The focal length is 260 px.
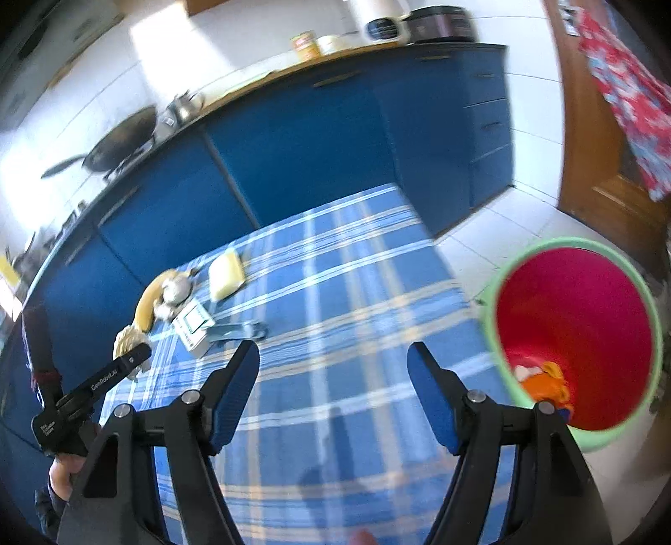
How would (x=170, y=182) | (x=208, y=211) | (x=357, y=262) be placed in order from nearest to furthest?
(x=357, y=262), (x=170, y=182), (x=208, y=211)

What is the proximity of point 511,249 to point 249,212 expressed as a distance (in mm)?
980

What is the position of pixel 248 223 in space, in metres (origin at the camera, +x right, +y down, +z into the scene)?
(-0.236, -0.134, 0.664)

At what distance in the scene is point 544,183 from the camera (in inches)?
36.42

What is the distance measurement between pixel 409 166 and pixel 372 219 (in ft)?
1.842

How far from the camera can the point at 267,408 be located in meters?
0.203

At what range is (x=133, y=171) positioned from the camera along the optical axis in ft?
1.463

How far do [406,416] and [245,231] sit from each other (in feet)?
2.071

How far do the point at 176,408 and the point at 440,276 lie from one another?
0.241m

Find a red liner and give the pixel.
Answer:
(575, 335)

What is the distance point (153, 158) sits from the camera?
46.0cm

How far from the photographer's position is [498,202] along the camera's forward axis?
108.3 cm

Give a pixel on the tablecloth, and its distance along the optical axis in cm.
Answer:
(336, 293), 27.5 cm

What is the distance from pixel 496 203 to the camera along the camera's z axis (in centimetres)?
108.1

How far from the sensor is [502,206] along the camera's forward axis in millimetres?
1058

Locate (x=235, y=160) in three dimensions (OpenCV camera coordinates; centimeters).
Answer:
(-24.4, -27.8, 56.1)

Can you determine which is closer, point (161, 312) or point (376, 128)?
point (161, 312)

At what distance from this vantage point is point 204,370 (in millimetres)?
258

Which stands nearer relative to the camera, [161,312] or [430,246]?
[430,246]
